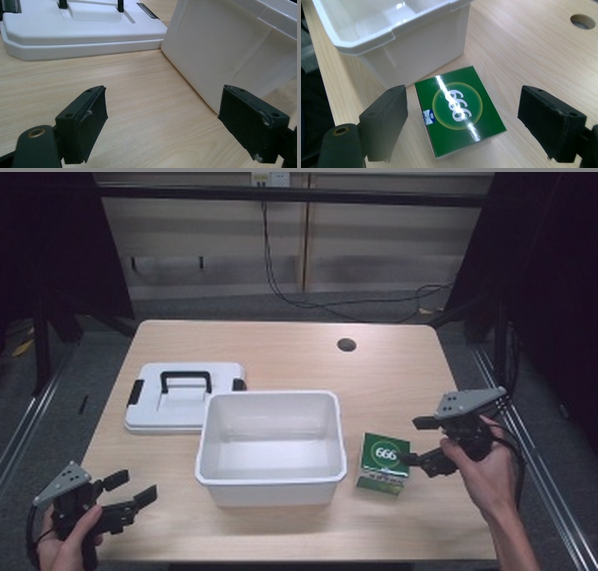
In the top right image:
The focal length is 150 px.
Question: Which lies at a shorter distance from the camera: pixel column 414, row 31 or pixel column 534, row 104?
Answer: Pixel column 534, row 104

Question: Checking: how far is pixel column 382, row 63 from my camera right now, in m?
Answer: 0.179 meters

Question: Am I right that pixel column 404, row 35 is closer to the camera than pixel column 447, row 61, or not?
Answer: Yes

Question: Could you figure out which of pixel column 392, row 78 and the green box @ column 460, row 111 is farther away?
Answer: Pixel column 392, row 78

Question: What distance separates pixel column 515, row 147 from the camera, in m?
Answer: 0.215 meters

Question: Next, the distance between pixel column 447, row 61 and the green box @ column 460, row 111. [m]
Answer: 0.133 meters

